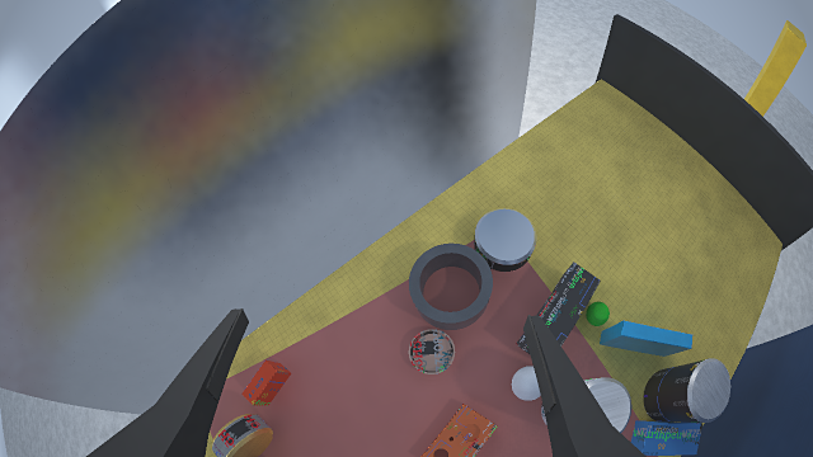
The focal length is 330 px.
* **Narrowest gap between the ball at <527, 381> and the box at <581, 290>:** 0.012 m
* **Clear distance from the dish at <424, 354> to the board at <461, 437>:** 0.048 m
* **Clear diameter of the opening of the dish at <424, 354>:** 0.054 m
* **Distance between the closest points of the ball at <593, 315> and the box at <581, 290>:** 0.009 m
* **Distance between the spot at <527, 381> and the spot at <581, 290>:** 0.128 m
